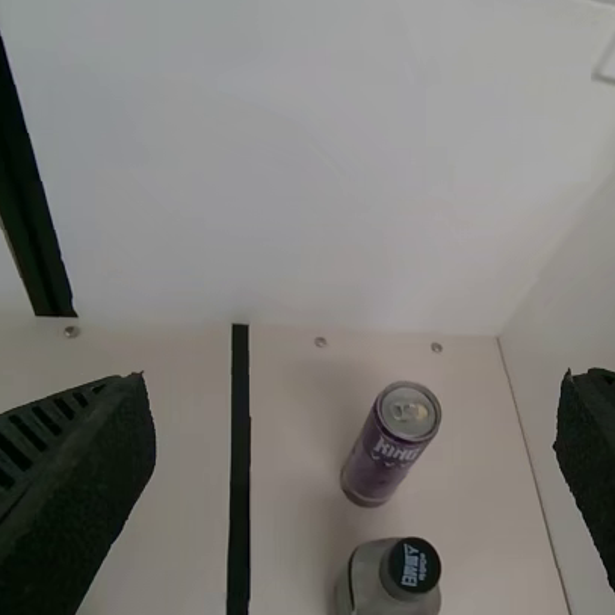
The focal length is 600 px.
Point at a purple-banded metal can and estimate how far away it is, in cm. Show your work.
Position in the image: (402, 425)
Edges: (361, 430), (418, 459)
Apparent size = √((418 − 361)² + (459 − 430)²) = 64 px
Real size ≈ 5.2 cm
Depth = focal length × real size / apparent size = 600 × 5.2 / 64 = 48.8 cm
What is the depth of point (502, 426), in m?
0.680
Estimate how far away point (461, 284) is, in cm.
65.9
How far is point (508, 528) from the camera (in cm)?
60.9
